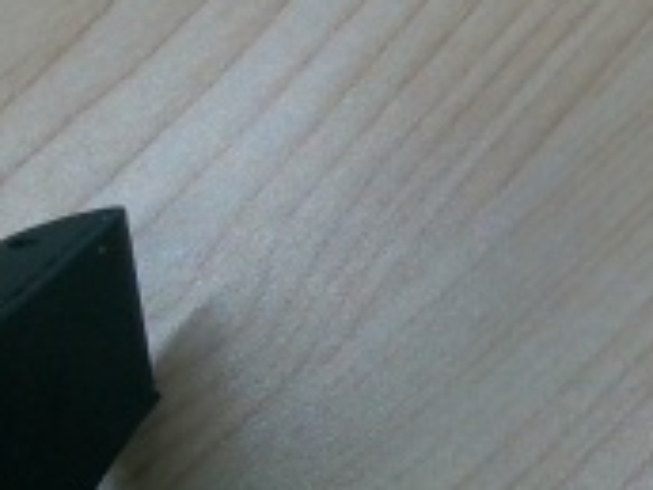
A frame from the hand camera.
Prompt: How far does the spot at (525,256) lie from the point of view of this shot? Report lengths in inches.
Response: Somewhere near 4.0 in.

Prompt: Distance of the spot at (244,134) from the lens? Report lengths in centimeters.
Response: 11.4 cm.

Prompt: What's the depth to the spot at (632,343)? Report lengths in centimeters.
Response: Roughly 9.4 cm.

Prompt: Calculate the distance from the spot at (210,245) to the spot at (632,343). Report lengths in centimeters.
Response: Around 5.4 cm, point to point.

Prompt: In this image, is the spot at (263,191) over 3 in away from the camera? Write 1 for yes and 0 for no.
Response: 1

